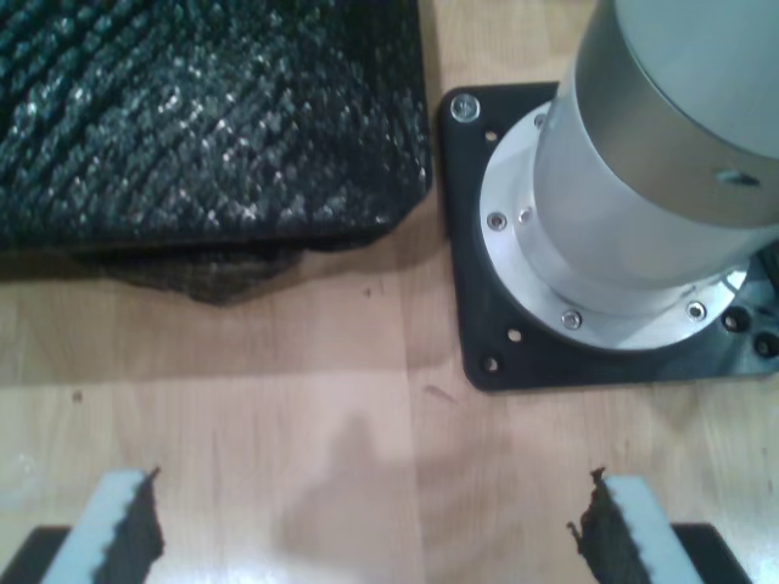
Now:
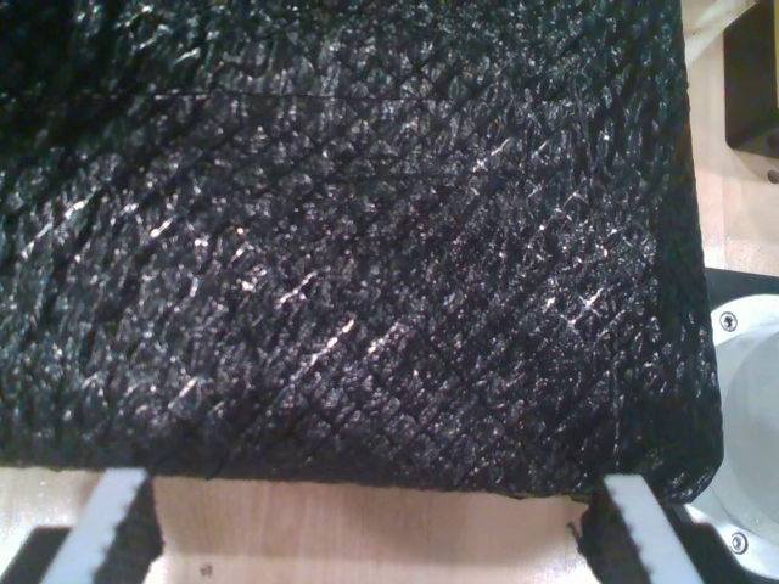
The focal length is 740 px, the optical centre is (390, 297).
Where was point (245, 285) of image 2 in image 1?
out of view
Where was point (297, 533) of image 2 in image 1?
[155, 360]
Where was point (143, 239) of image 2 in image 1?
out of view
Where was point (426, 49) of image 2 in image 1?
out of view
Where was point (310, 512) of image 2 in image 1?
[166, 342]
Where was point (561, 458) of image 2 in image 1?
[258, 198]
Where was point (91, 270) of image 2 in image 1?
out of view
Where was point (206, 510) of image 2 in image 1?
[75, 349]
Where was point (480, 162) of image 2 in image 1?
out of view
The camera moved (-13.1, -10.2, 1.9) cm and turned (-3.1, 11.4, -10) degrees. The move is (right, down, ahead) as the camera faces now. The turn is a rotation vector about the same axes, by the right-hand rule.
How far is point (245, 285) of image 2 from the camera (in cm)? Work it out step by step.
In image 1: out of view, so can't triangulate
Depth ≈ 19.5 cm
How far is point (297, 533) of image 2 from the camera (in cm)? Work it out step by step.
In image 1: (155, 360)
Lens distortion: small
Without the rotation = (155, 360) rotated by (3.1, -11.4, 10) degrees = (-24, 265)
Parallax in x = -24 - 297 = -321 px
Pixels from centre = -24 - 390 = -414 px
Depth = (focal length · move right - pixels from centre · move ahead) / parallax = (740 · (-13.1) - (-414) · 1.9) / (-321) = (-9694 - (-786.6)) / (-321) = -8907.4 / (-321) = 27.7 cm
